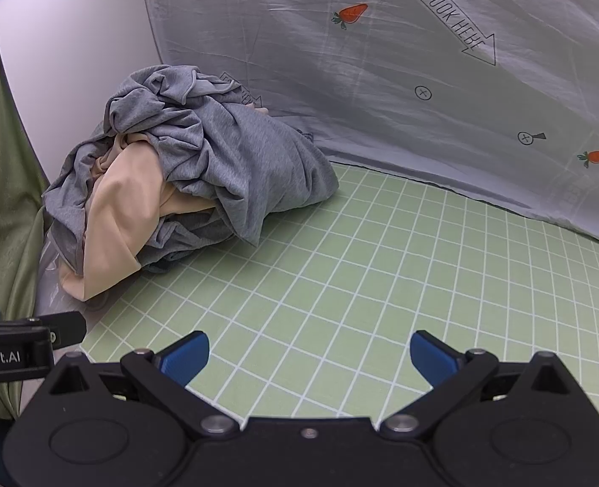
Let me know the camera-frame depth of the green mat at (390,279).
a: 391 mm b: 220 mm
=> a: 391 mm
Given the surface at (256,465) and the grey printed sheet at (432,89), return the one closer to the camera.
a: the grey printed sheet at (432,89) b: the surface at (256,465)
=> b: the surface at (256,465)
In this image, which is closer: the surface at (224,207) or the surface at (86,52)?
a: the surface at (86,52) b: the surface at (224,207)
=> b: the surface at (224,207)
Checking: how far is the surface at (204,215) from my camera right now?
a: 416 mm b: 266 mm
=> a: 416 mm
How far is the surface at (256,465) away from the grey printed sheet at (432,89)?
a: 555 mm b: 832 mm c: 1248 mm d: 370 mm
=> a: 555 mm
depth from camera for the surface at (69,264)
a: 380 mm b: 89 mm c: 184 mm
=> a: 380 mm
